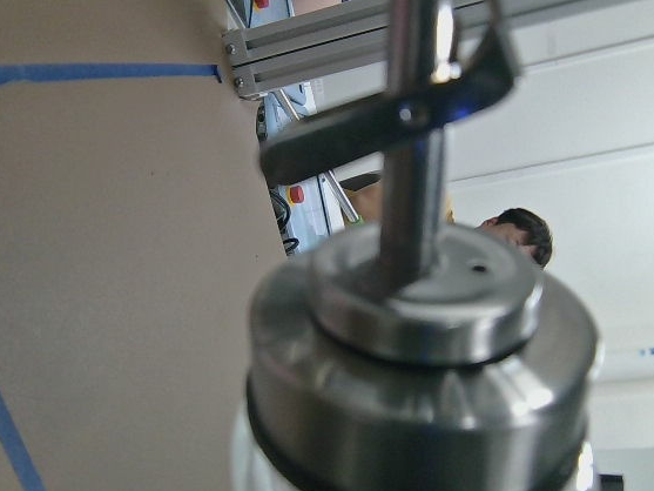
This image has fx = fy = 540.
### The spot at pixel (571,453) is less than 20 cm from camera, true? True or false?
True.

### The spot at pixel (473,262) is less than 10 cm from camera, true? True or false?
False.

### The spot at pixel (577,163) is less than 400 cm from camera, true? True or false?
True.

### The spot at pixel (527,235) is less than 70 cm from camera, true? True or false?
False.

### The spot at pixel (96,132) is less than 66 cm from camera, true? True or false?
True.

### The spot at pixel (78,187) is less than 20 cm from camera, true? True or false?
False.

